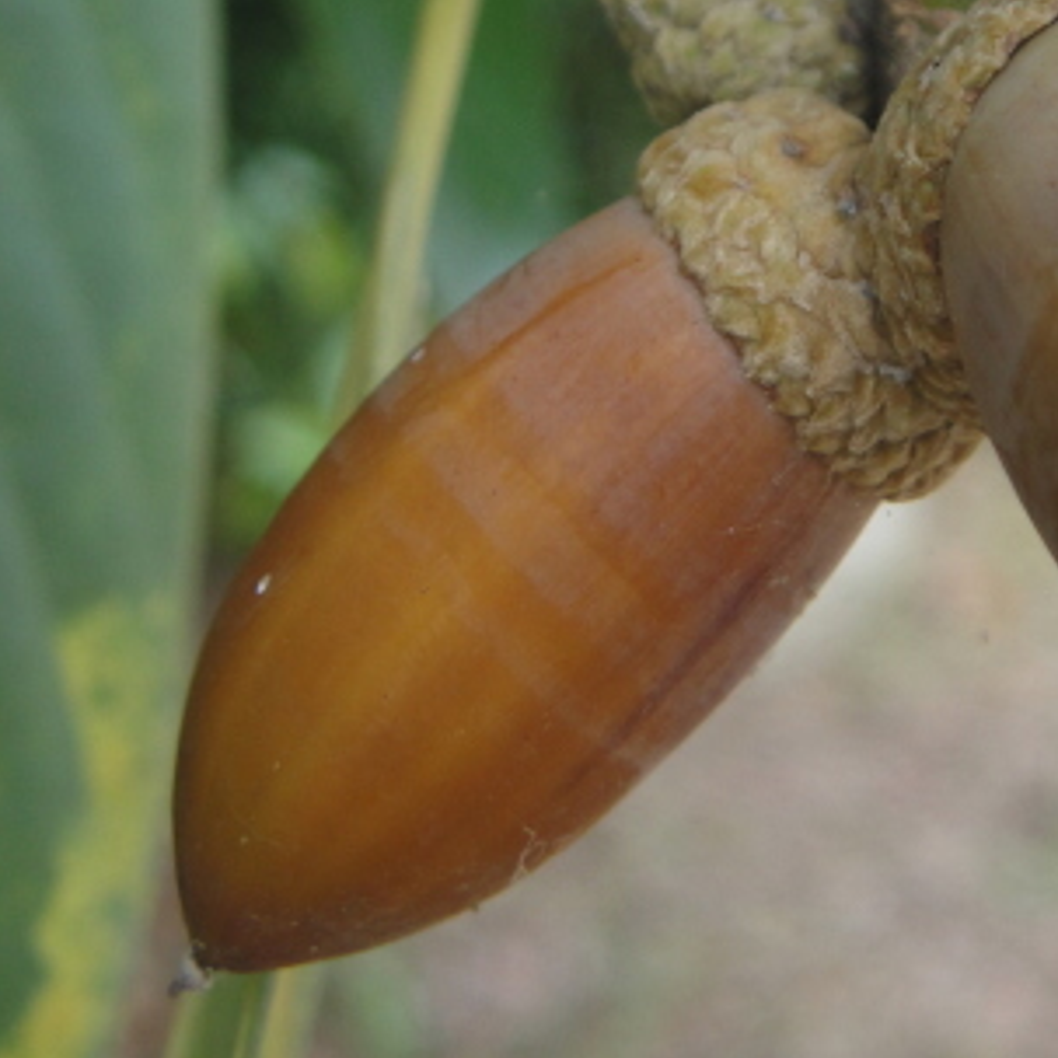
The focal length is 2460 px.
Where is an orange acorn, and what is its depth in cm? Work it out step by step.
Pixel: (532, 556)
Edge pixels: (204, 961), (860, 130)
Size in pixels = √((860 − 204)² + (961 − 130)²) = 1059 px
Real size ≈ 2.6 cm
Depth = focal length × real size / size in pixels = 2460 × 2.6 / 1059 = 6.0 cm
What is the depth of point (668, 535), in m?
0.06
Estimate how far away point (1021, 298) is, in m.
0.05
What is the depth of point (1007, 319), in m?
0.05
